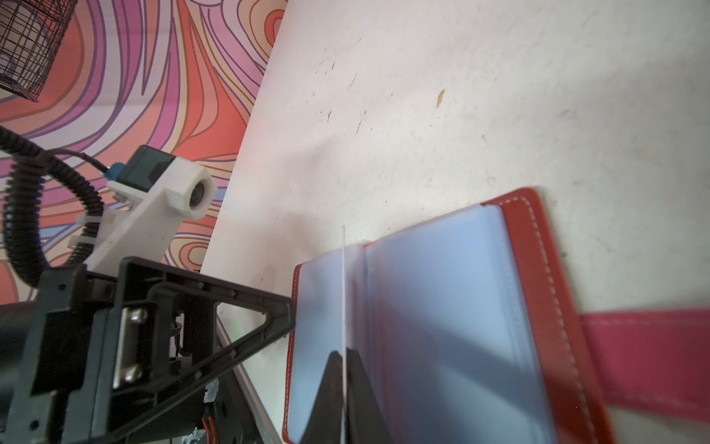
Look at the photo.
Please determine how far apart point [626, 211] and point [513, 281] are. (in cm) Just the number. 3.5
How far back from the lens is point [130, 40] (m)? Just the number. 0.435
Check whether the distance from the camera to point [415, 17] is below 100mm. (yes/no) No.
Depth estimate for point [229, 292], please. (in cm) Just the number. 12.7
